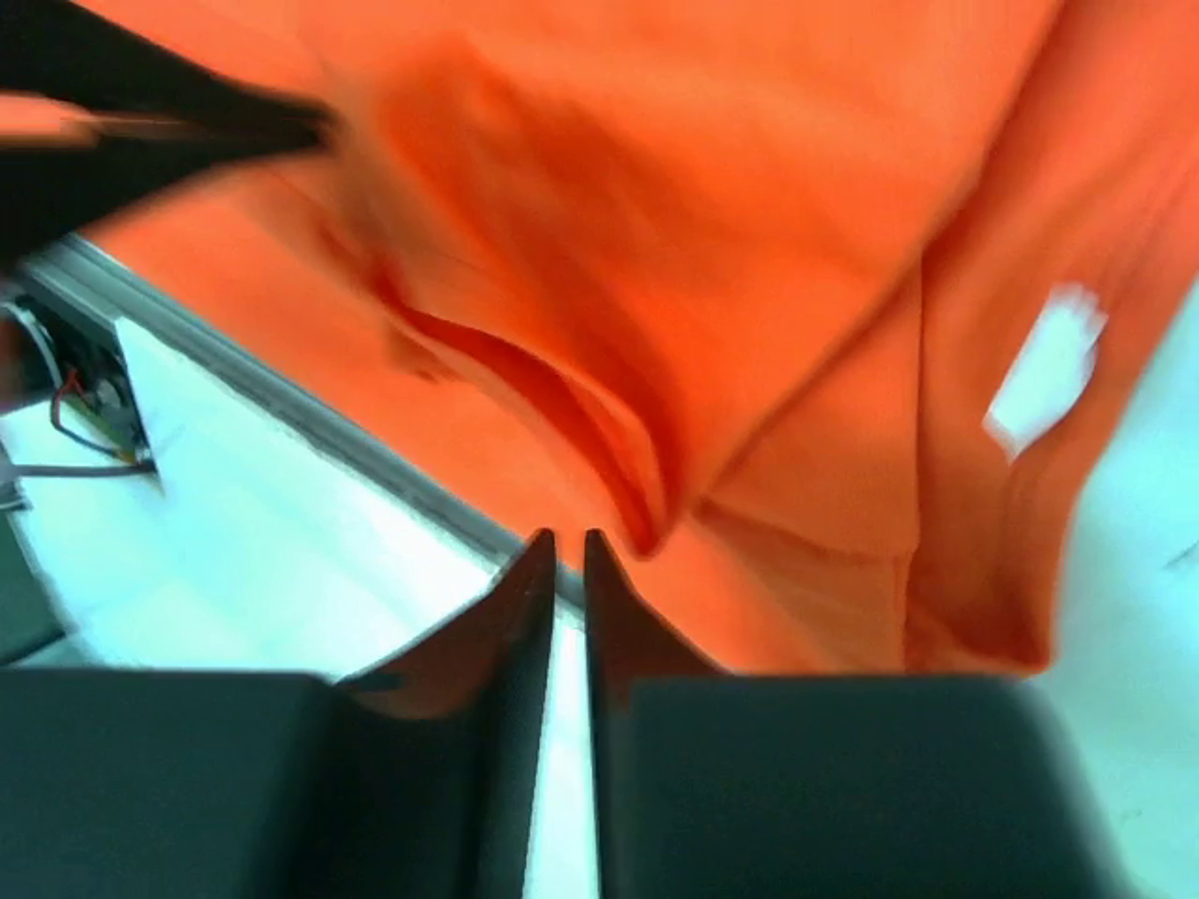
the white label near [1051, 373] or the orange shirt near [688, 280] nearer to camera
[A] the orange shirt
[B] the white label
[B] the white label

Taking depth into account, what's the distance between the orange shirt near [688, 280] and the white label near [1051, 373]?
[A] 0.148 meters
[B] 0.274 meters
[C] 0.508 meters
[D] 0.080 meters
[D] 0.080 meters

